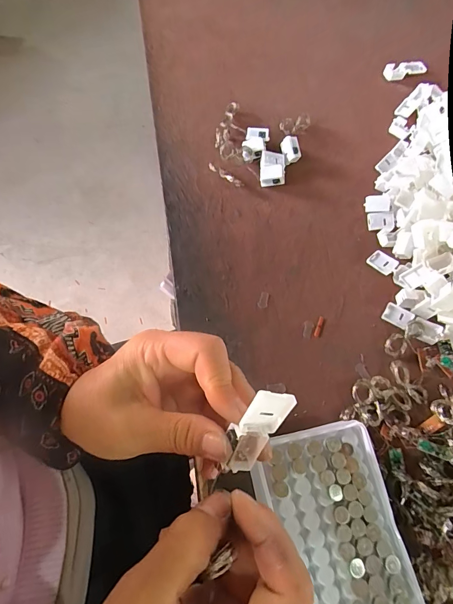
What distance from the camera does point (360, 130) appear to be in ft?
1.47

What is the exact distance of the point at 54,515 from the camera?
12.23 inches

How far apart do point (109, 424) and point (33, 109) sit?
1.60 metres

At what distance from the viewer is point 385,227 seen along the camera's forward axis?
387 millimetres

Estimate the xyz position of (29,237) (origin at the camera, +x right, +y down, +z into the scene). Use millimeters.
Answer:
(-653, -214, 1156)

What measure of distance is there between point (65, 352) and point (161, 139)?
0.31 m

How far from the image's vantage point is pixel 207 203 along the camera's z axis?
1.321 ft

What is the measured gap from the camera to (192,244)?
37.4 centimetres

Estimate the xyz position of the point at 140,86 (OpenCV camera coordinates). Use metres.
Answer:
(-0.351, -0.879, 1.419)

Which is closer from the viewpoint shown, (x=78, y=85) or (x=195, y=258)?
(x=195, y=258)

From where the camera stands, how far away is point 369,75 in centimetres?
48.7

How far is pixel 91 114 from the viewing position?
4.607 ft

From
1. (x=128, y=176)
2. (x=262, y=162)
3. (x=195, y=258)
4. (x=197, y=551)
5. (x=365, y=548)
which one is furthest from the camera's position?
(x=128, y=176)

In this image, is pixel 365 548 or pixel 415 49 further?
pixel 415 49

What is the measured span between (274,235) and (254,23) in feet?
1.11

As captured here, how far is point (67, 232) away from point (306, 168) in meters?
1.03

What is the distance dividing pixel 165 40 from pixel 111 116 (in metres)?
1.05

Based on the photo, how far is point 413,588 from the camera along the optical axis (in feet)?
0.82

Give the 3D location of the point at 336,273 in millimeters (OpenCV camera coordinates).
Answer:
(118, -31, 373)

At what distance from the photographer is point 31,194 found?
1304 mm

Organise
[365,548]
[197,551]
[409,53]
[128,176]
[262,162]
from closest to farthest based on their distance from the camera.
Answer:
[197,551], [365,548], [262,162], [409,53], [128,176]

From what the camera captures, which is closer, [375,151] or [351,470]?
[351,470]

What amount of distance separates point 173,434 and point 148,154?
133.5 cm
